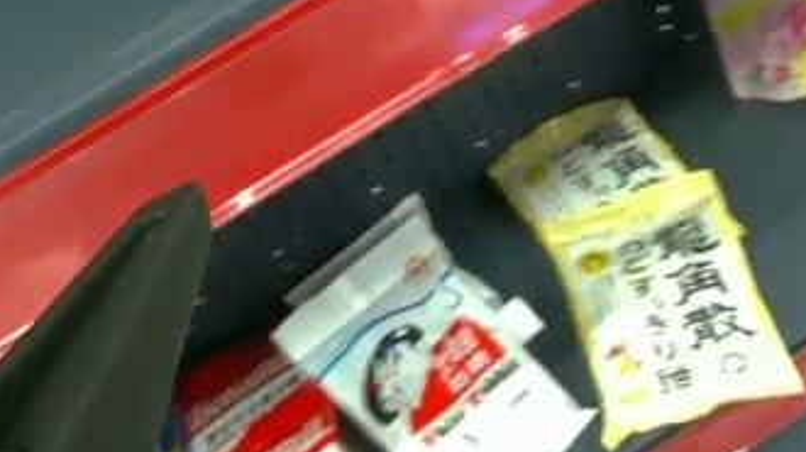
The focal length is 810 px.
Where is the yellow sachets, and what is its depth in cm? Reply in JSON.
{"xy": [660, 299], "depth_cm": 57.2}
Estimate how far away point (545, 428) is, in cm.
55.2
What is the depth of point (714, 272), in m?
0.57
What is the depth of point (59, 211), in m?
0.21
